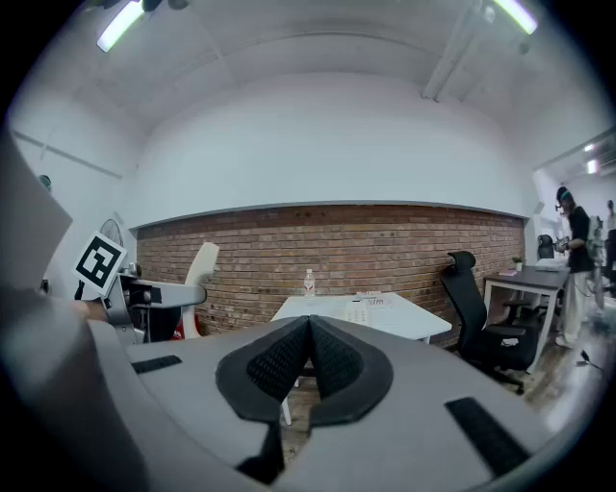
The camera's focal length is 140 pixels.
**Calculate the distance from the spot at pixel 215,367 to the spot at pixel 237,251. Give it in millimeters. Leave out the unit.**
1237

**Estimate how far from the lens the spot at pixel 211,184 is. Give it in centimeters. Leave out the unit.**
102.0

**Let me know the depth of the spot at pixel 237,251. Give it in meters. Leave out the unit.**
1.142

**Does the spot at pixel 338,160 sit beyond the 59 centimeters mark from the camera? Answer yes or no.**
Yes

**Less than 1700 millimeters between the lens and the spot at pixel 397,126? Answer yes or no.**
Yes

